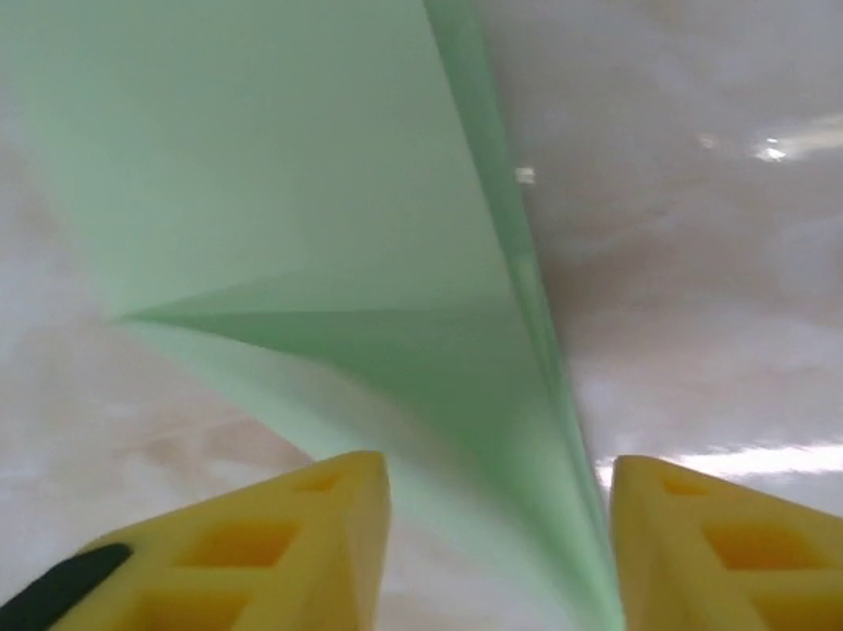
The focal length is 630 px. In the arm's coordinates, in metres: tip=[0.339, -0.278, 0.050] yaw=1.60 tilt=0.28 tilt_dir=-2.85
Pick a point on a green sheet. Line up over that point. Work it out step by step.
Green sheet: pixel (275, 162)
Spot straight below the gripper: (513, 392)
Error right in the picture ≈ -0.048 m
Error up in the picture ≈ 0.046 m
Picture right, in the arm's axes = (cos(yaw), sin(yaw)) = (cos(1.60), sin(1.60)) = (-0.029, 1.000)
Picture up, in the arm's axes = (-sin(yaw), cos(yaw)) = (-1.000, -0.029)
Move = error right * picture right + error up * picture up = -0.048 * (-0.029, 1.000) + 0.046 * (-1.000, -0.029) = (-0.045, -0.049) m
Target = tip + move = (0.339, -0.278) + (-0.045, -0.049) = (0.294, -0.327) m
Length of the move = sqrt((-0.045)^2 + (-0.049)^2) = 0.067 m
Lined up before the move (within 0.02 m)? 0.067 >= 0.02, so no
